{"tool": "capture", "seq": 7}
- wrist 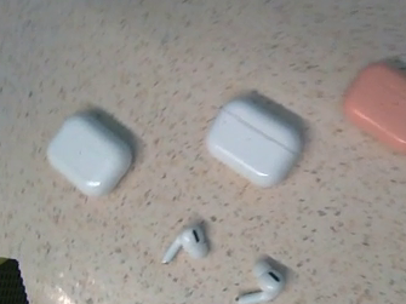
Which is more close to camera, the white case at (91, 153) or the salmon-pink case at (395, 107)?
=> salmon-pink case
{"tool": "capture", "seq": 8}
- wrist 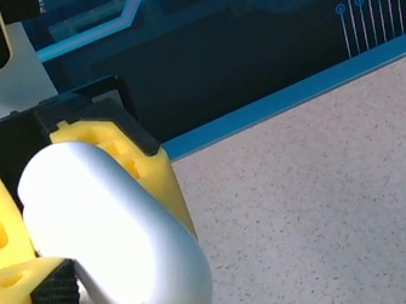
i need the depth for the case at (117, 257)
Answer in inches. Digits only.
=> 3.8
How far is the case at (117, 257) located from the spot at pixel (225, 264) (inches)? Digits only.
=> 18.6
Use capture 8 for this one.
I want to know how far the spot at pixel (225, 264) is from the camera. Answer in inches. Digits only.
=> 21.8
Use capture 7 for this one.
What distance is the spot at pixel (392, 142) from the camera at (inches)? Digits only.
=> 11.0
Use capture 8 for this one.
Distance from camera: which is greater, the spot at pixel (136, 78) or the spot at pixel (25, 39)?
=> spot at pixel (136, 78)
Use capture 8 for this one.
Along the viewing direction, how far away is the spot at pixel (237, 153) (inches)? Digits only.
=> 27.7
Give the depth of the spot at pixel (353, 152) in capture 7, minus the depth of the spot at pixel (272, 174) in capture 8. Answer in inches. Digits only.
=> -13.5
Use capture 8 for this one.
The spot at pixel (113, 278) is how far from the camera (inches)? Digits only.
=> 3.8
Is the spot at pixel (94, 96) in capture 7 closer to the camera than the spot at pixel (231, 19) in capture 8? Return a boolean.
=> True
